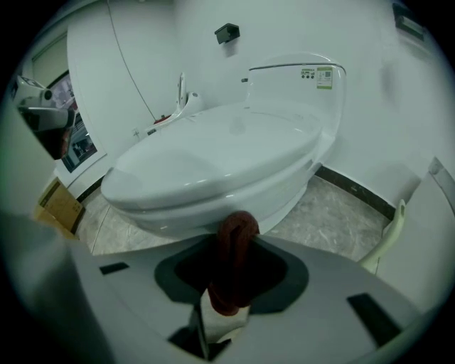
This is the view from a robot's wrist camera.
How far away from the viewer does the dark red cloth near (238, 226) sit in centimeters?
=> ~9.3 centimetres
Find the distance between the spot at (314, 194) and the camera. Measure in centimeters.
=> ~56.0 centimetres
Measure how far the spot at (319, 172) and the spot at (185, 99) are from each other. Measure in centimeters.
=> ~123.8 centimetres
depth from camera for the spot at (319, 172)
Measure in centimeters.
=> ~64.0 centimetres
What is the depth value of the spot at (185, 99) in centimeters?
=> ~76.5 centimetres
Depth-wise, the spot at (316, 209) or the spot at (327, 186): which comes first?
=> The spot at (316, 209)
I need to know which of the spot at (150, 116) and the spot at (224, 236) is farther from the camera.
=> The spot at (150, 116)
